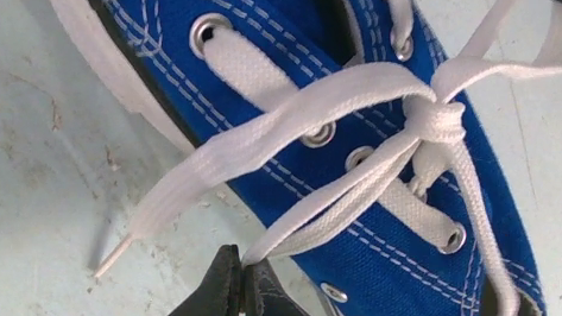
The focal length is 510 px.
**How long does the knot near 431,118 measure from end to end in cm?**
1.3 centimeters

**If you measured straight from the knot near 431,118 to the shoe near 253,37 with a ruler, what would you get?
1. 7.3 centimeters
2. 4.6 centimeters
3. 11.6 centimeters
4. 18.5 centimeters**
2

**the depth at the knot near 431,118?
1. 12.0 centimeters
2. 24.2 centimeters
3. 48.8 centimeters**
1

